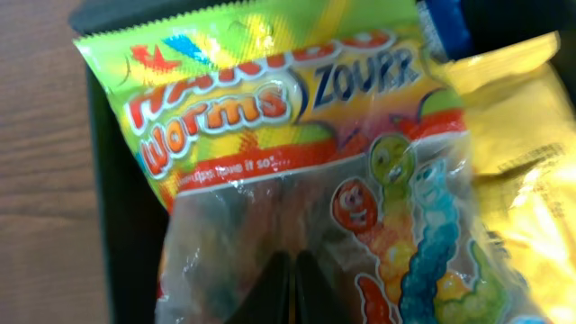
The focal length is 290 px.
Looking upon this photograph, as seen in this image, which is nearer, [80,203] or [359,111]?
[359,111]

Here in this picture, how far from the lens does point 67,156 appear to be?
0.682ft

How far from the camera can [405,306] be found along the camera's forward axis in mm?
83

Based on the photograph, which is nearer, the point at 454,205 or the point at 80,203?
the point at 454,205

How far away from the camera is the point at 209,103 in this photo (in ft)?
0.342

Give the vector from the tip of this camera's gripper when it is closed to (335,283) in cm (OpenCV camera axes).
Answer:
(1.5, 0.3, -0.5)

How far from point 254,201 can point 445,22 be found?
12.8 centimetres

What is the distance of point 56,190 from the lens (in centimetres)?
20.4

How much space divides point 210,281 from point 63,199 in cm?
17.6

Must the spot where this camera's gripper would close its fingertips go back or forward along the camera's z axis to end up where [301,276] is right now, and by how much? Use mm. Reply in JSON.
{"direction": "back", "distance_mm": 21}

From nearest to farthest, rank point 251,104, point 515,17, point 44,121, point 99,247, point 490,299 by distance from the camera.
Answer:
point 490,299
point 251,104
point 515,17
point 99,247
point 44,121

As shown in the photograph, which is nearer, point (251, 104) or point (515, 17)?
point (251, 104)

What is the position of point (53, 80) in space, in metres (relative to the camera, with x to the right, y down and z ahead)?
(-0.182, -0.063, 0.222)

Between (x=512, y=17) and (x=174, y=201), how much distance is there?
16.2cm

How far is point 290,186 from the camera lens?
0.097 meters

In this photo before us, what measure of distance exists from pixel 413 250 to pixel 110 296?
10.6cm

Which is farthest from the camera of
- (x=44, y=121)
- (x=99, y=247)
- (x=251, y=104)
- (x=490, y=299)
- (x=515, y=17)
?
(x=44, y=121)

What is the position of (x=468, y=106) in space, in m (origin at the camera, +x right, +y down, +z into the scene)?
(0.066, -0.021, 0.108)

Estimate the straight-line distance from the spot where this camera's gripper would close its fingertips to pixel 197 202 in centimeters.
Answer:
3.6

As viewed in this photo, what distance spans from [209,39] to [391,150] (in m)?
0.083

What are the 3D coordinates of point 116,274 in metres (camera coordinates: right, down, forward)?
(-0.066, 0.042, 0.109)

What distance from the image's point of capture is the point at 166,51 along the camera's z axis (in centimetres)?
11.8

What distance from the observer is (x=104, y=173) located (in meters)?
0.121

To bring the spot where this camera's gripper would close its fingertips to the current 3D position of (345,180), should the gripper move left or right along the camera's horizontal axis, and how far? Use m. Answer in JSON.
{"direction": "right", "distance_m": 0.019}

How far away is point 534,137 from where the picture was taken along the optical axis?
0.098 meters

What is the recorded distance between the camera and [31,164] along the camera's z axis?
0.690 ft

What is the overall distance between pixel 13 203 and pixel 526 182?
0.298 metres
